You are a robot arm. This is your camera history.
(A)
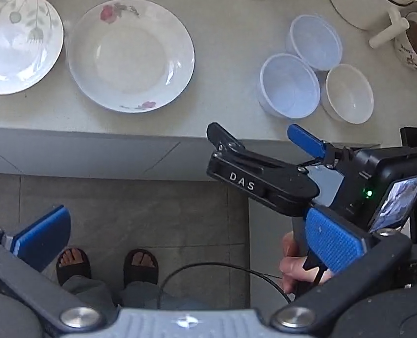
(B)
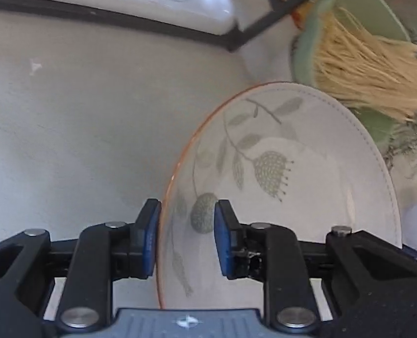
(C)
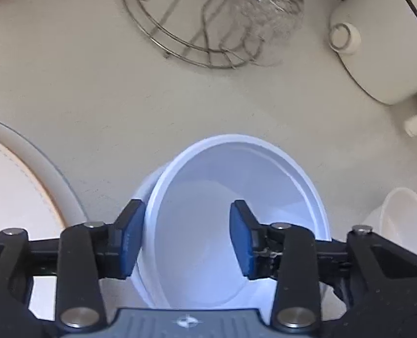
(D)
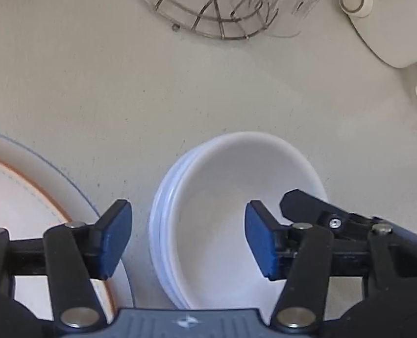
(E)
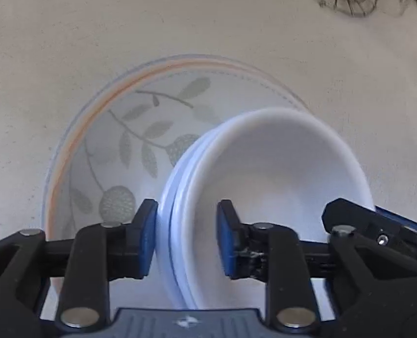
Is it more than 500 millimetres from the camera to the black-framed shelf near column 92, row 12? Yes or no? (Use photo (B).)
No.
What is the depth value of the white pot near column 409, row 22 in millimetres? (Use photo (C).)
Looks like 349 millimetres.
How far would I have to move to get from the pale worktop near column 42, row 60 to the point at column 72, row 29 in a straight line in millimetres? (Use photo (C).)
approx 42 millimetres
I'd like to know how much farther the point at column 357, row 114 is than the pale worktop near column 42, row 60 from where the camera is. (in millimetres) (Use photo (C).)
I'd say 172 millimetres.
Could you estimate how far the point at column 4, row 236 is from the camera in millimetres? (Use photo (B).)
Depth: 193 millimetres.
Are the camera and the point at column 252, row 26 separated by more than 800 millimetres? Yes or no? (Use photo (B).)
No.
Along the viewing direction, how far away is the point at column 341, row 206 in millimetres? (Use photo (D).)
It's 332 millimetres away.
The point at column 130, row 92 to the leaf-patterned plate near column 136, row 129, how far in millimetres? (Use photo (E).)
Approximately 22 millimetres.
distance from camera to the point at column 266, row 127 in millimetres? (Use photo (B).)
It's roughly 198 millimetres from the lens.
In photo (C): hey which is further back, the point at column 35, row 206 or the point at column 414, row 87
The point at column 414, row 87, it's more distant.
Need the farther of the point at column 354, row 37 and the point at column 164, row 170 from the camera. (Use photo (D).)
the point at column 354, row 37
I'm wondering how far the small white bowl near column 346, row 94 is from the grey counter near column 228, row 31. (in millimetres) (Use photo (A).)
Around 269 millimetres, point to point.
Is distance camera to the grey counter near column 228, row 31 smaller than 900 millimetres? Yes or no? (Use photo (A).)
Yes.
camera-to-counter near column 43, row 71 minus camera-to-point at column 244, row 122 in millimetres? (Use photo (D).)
Just about -73 millimetres.
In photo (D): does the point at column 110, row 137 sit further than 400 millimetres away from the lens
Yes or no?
No.
